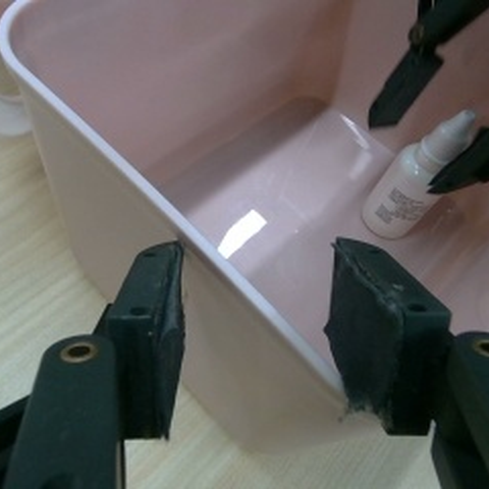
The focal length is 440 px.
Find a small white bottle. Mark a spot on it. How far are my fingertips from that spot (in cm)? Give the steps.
Where the fingertips would meet: pixel (259, 274), depth: about 11.4 cm
Small white bottle: pixel (400, 200), depth: about 23.8 cm
Forward = object depth - fingertip depth = 23.8 - 11.4 = 12.4 cm
Right of the fingertips: about 8.6 cm
Down from the fingertips: about -3.1 cm
Distance = sqrt(forward^2 + right^2 + down^2) = sqrt(12.4^2 + 8.6^2 + (-3.1)^2) = 15.4 cm
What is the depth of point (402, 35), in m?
0.252
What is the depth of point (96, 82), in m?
0.185
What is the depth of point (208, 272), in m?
0.097
